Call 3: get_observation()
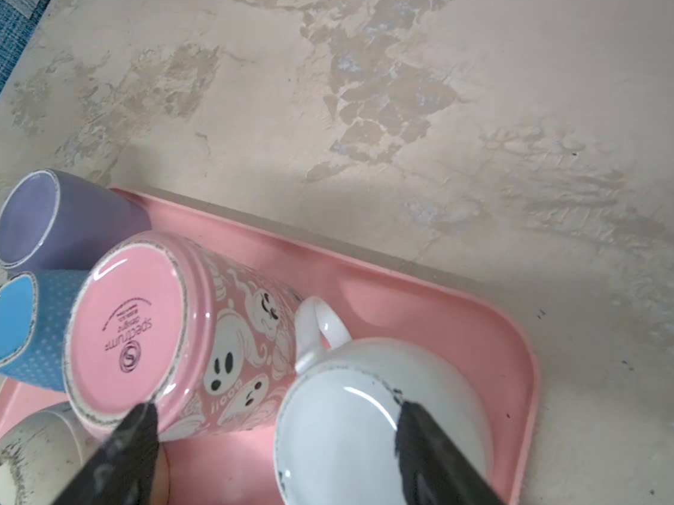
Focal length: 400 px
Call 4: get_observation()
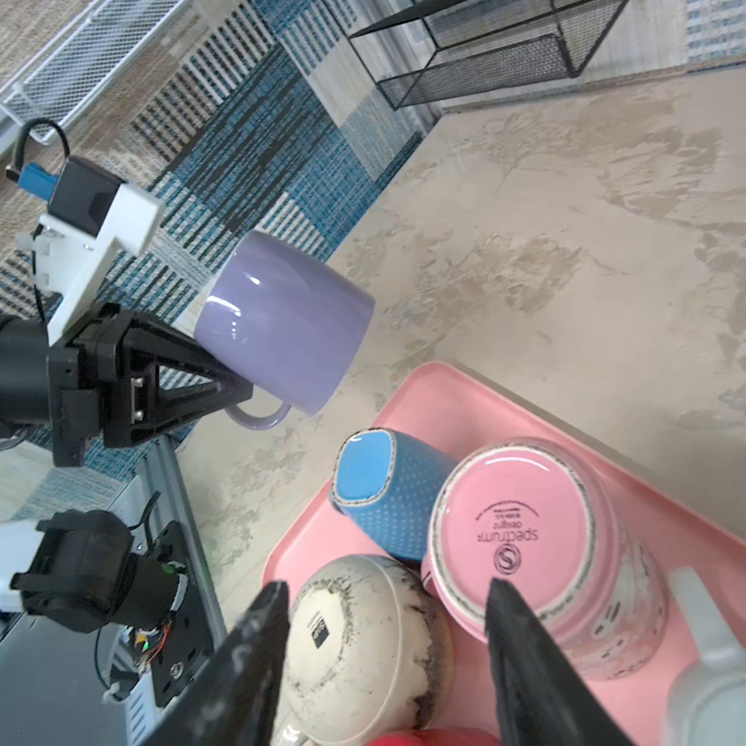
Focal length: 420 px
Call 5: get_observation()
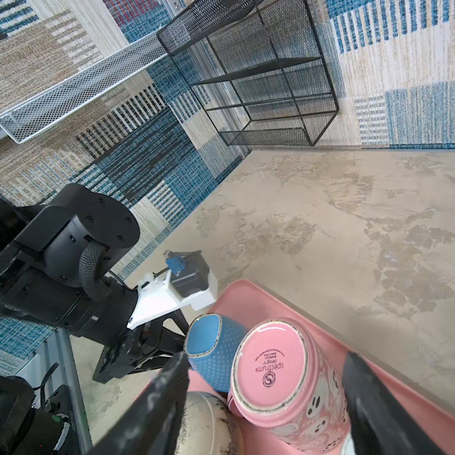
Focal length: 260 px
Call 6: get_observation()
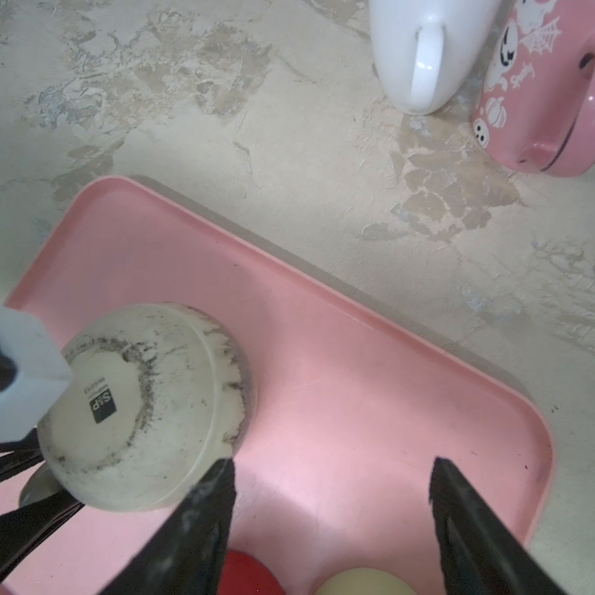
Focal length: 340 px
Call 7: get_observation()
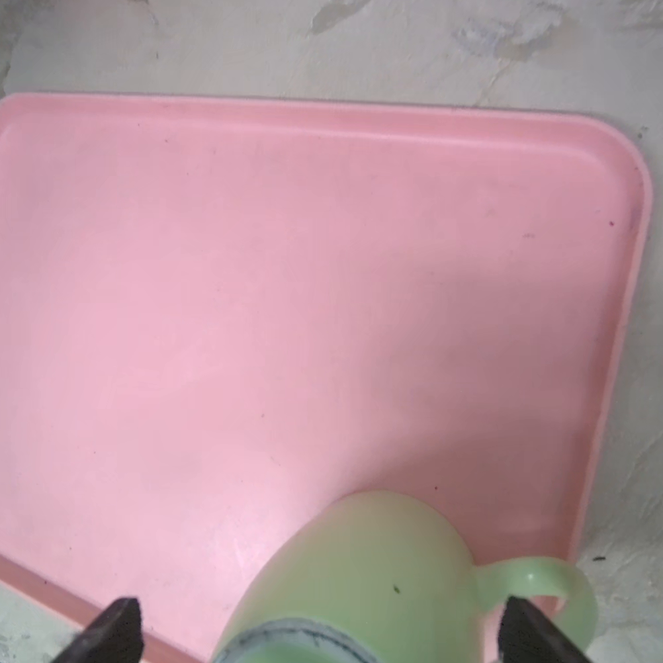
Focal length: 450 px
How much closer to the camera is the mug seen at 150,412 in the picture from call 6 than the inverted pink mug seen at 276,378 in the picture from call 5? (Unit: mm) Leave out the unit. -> 74
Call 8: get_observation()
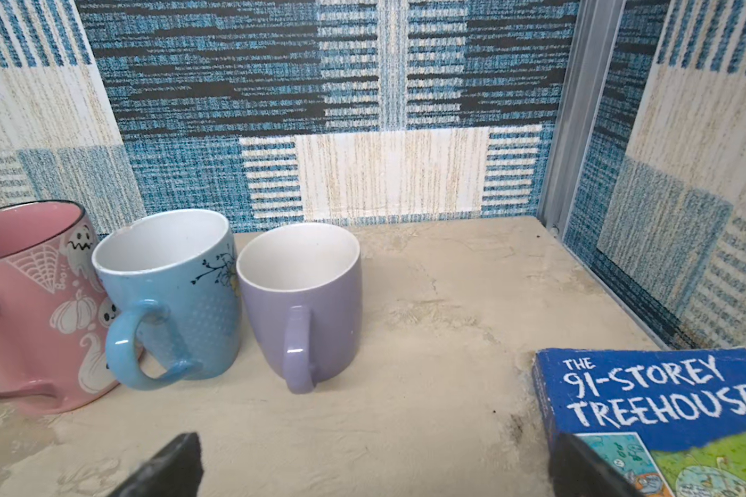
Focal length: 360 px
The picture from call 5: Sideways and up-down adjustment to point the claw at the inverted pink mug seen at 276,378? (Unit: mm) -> 11 right / 120 down
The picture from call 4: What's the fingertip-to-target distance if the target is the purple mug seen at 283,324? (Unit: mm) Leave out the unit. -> 177
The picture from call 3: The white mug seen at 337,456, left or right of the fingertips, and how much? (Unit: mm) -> 21 right
